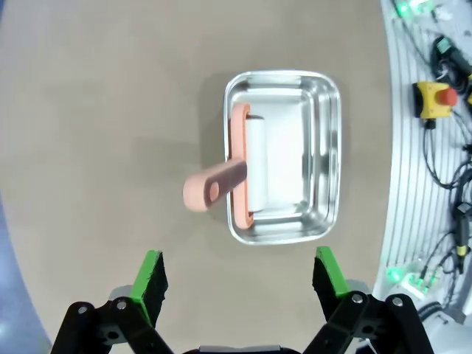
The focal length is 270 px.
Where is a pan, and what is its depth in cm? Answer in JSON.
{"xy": [332, 147], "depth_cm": 29.1}
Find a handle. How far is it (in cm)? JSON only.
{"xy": [214, 189], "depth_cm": 17.8}
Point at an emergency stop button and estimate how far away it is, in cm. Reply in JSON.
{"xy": [439, 96], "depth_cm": 42.2}
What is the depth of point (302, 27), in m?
0.304
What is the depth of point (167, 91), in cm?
30.3
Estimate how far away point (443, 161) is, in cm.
52.7
